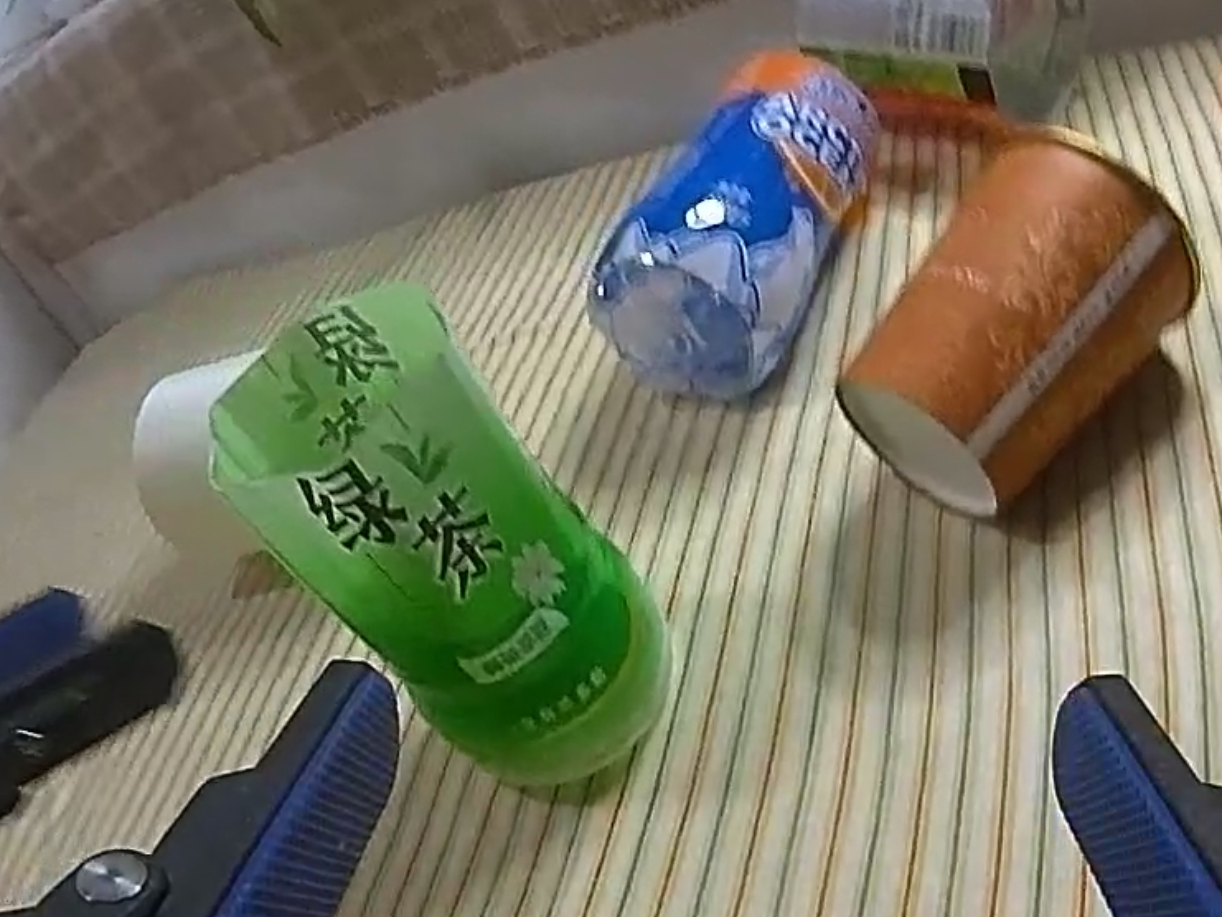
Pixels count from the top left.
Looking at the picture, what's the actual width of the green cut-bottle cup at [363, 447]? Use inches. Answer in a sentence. The span of the green cut-bottle cup at [363, 447] from edge to edge is 2.1 inches.
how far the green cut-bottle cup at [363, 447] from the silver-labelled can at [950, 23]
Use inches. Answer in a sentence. Going straight from the green cut-bottle cup at [363, 447] to the silver-labelled can at [950, 23] covers 10.7 inches.
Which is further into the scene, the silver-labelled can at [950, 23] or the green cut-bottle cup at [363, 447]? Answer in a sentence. Checking the silver-labelled can at [950, 23] against the green cut-bottle cup at [363, 447], the farther from the camera turns out to be the silver-labelled can.
